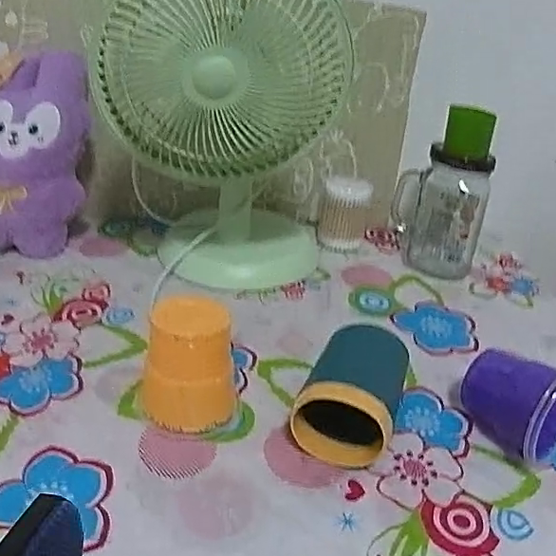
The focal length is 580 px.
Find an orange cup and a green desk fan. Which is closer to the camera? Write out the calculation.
Orange cup: at (187, 363), depth ≈ 36.7 cm
Green desk fan: at (224, 98), depth ≈ 42.9 cm
Depths: 36.7 < 42.9
Closer: orange cup
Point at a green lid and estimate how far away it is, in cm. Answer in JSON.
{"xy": [470, 134], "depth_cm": 57.1}
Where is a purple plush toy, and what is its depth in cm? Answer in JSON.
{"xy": [27, 155], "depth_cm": 53.2}
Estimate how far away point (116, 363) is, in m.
0.451
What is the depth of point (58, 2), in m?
0.530
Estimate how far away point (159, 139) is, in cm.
45.6
